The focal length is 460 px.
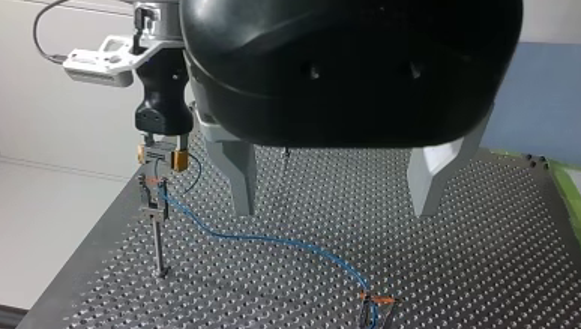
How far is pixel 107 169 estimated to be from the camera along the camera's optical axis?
1886mm

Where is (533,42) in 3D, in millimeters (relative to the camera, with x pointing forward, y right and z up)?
(1314, 699, 350)

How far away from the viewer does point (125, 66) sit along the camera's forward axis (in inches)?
19.78

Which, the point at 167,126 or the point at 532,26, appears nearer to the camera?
the point at 167,126

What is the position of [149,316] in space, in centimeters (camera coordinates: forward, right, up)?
(59.0, -18.2, -19.6)

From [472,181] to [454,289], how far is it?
1.039 ft

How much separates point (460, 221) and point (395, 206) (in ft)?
0.38

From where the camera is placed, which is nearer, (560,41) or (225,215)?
(225,215)

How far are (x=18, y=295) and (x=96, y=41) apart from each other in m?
0.85

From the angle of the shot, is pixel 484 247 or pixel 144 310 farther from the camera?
pixel 484 247

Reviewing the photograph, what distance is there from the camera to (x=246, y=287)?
0.64 metres

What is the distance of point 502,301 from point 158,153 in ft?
1.74

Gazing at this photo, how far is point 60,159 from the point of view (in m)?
1.89

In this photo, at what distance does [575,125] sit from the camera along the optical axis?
127.7 centimetres

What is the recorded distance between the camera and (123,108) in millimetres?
1708

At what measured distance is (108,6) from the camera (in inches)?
58.64

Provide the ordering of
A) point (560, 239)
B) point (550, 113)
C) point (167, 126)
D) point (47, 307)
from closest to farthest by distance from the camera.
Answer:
point (167, 126)
point (47, 307)
point (560, 239)
point (550, 113)

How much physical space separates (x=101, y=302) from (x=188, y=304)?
11.2cm

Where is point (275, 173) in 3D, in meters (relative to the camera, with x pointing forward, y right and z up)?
(0.880, -0.029, -0.017)

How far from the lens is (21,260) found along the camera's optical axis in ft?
5.01

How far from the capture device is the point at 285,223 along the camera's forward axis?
2.500 feet

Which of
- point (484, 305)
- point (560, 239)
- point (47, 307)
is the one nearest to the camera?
point (47, 307)

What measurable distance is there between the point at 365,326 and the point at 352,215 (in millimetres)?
229
